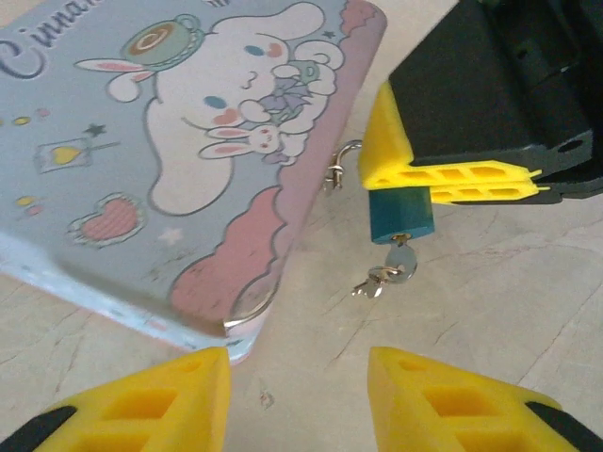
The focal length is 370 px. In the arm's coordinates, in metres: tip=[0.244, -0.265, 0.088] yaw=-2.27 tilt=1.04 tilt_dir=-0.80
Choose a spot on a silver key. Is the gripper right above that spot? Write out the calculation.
Silver key: pixel (402, 261)
Going straight down, the gripper lands at: (270, 406)
Gap right in the image: about 0.044 m
Gap up in the image: about 0.044 m
Image right, in the arm's axes = (cos(yaw), sin(yaw)) = (cos(-2.27), sin(-2.27)) = (-0.644, -0.765)
Image up, in the arm's axes = (-sin(yaw), cos(yaw)) = (0.765, -0.644)
Move = gap right * image right + gap up * image up = 0.044 * (-0.644, -0.765) + 0.044 * (0.765, -0.644) = (0.005, -0.062) m
New position = tip + move = (0.244, -0.265) + (0.005, -0.062) = (0.249, -0.327) m
Distance to move = sqrt(0.005^2 + (-0.062)^2) = 0.062 m
Lined up (within 0.02 m)? 0.062 >= 0.02, so no
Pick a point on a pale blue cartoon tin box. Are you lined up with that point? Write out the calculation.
Pale blue cartoon tin box: pixel (171, 141)
Going straight down, the gripper lands at: (270, 406)
Gap right in the image: about -0.043 m
Gap up in the image: about 0.068 m
Image right, in the arm's axes = (cos(yaw), sin(yaw)) = (cos(-2.27), sin(-2.27)) = (-0.644, -0.765)
Image up, in the arm's axes = (-sin(yaw), cos(yaw)) = (0.765, -0.644)
Move = gap right * image right + gap up * image up = -0.043 * (-0.644, -0.765) + 0.068 * (0.765, -0.644) = (0.080, -0.011) m
New position = tip + move = (0.244, -0.265) + (0.080, -0.011) = (0.324, -0.276) m
Distance to move = sqrt(0.080^2 + (-0.011)^2) = 0.081 m
Lined up (within 0.02 m)? 0.081 >= 0.02, so no
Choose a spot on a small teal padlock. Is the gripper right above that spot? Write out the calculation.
Small teal padlock: pixel (400, 215)
Going straight down, the gripper lands at: (270, 406)
Gap right in the image: about 0.041 m
Gap up in the image: about 0.058 m
Image right, in the arm's axes = (cos(yaw), sin(yaw)) = (cos(-2.27), sin(-2.27)) = (-0.644, -0.765)
Image up, in the arm's axes = (-sin(yaw), cos(yaw)) = (0.765, -0.644)
Move = gap right * image right + gap up * image up = 0.041 * (-0.644, -0.765) + 0.058 * (0.765, -0.644) = (0.018, -0.069) m
New position = tip + move = (0.244, -0.265) + (0.018, -0.069) = (0.262, -0.334) m
Distance to move = sqrt(0.018^2 + (-0.069)^2) = 0.071 m
Lined up (within 0.02 m)? 0.071 >= 0.02, so no
